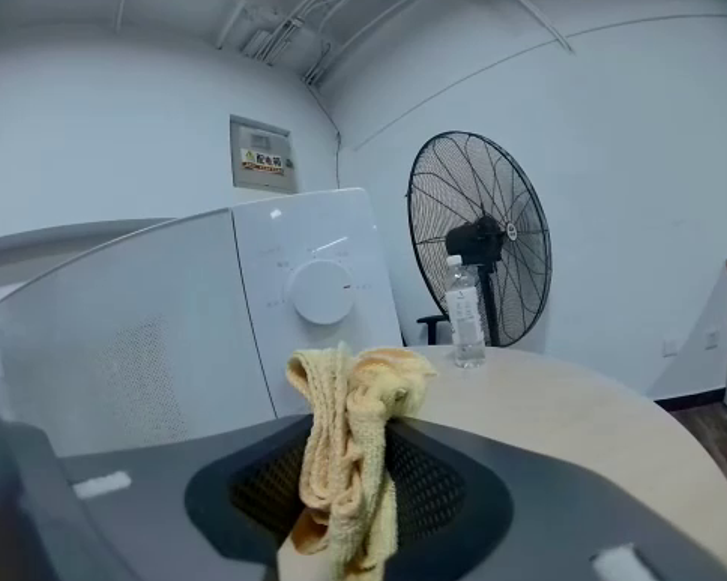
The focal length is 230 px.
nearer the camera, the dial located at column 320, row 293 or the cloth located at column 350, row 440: The cloth
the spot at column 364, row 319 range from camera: 14.5 cm
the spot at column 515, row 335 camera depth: 75.8 cm
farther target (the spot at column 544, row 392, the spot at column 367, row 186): The spot at column 367, row 186
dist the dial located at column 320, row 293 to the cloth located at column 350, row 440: 7.8 cm
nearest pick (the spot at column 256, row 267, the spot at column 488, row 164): The spot at column 256, row 267
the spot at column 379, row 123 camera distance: 149.4 cm
